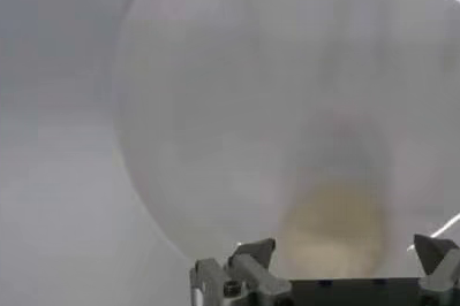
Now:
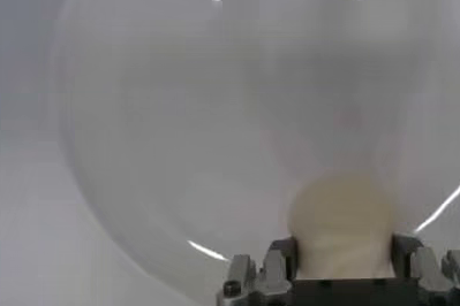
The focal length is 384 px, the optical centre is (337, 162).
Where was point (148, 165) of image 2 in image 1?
[187, 158]
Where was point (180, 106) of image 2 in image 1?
[220, 110]
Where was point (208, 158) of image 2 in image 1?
[239, 158]
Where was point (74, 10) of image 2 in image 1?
[141, 19]
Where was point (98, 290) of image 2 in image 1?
[133, 260]
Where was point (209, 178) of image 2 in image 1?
[238, 176]
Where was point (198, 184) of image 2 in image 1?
[228, 180]
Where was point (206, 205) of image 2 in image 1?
[233, 199]
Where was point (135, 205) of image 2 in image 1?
[173, 191]
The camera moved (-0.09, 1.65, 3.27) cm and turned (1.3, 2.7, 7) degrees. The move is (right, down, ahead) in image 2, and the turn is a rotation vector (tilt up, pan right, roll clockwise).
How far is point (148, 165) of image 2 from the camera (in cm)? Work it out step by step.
Match in image 1: (187, 158)
Lens distortion: small
With the camera's turn undone = (187, 158) rotated by (-1.3, -2.7, -7) degrees = (167, 187)
Disparity in y = 187 - 165 = 22 px
Pixels from centre = 187 - 162 = 25 px
Depth = (focal length * move down - pixels from centre * move ahead) / disparity = (384 * 1.65 - 25 * 3.27) / 22 = (633.6 - 81.75) / 22 = 551.85 / 22 = 25.1 cm
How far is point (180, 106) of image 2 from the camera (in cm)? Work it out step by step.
Match in image 1: (220, 110)
Lens distortion: small
With the camera's turn undone = (220, 110) rotated by (-1.3, -2.7, -7) degrees = (195, 134)
Disparity in y = 134 - 106 = 28 px
Pixels from centre = 134 - 162 = -28 px
Depth = (focal length * move down - pixels from centre * move ahead) / disparity = (384 * 1.65 - (-28) * 3.27) / 28 = (633.6 - (-91.56)) / 28 = 725.16 / 28 = 25.9 cm
